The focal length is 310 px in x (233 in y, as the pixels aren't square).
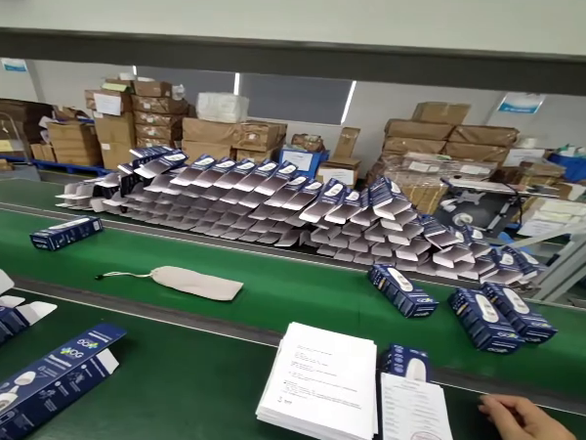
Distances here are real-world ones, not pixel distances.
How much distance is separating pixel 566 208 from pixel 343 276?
420.8 cm

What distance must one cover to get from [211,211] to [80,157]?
14.002 feet

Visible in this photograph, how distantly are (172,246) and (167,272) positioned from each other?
204 millimetres

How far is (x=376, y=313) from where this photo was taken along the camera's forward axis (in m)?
0.573

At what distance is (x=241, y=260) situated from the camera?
0.704 m

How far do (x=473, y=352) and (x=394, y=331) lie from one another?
12.6cm

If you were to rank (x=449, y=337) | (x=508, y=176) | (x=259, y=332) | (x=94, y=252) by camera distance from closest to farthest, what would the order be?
(x=259, y=332)
(x=449, y=337)
(x=94, y=252)
(x=508, y=176)

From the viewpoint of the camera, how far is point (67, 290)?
1.537 ft

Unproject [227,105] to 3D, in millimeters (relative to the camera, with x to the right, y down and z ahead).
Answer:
(-673, -1425, 3358)

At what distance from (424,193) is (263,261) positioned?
3.189 meters

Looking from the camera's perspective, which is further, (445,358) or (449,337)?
(449,337)

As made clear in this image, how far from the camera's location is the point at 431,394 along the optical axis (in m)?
0.320

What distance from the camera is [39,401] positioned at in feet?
0.800

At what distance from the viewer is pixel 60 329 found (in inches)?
15.33

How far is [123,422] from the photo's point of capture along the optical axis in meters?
0.263

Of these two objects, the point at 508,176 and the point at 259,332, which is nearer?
the point at 259,332

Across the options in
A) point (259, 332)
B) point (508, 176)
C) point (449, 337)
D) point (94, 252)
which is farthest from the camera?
point (508, 176)

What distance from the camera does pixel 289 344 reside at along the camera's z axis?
0.329m

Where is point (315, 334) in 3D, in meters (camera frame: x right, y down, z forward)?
(0.029, 0.186, 0.354)

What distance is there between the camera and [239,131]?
3292mm

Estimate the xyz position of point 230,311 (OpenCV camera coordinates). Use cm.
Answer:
(-11.1, 21.2, 50.3)

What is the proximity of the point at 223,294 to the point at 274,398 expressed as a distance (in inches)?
11.93
